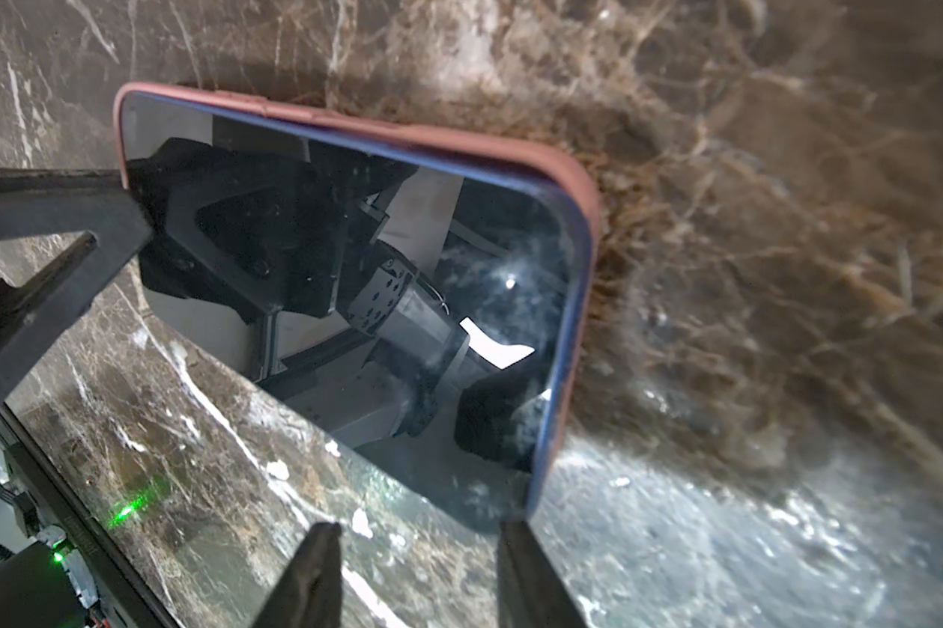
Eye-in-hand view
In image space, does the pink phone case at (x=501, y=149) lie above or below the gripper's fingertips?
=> Above.
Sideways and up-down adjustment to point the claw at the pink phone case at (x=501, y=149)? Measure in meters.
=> Right by 0.02 m / up by 0.06 m.
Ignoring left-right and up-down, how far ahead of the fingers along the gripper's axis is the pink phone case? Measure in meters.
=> 0.03 m.
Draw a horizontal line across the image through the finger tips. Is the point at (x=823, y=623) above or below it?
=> Below.
